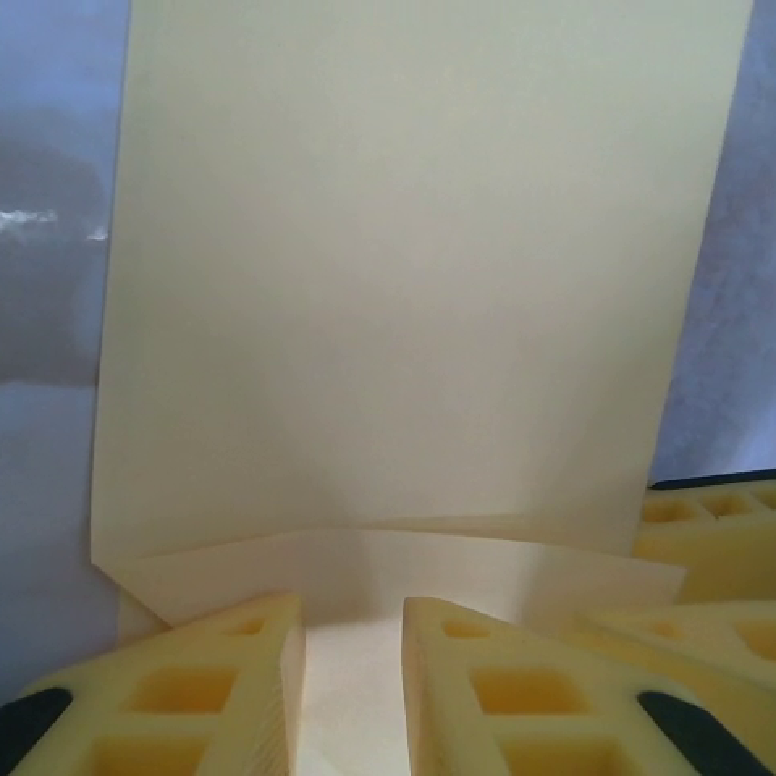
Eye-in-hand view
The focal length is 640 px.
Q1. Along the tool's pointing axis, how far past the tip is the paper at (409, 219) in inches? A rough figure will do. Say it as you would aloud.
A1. one inch

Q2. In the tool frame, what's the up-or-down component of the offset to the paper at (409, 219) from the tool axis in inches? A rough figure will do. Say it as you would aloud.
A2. two inches up

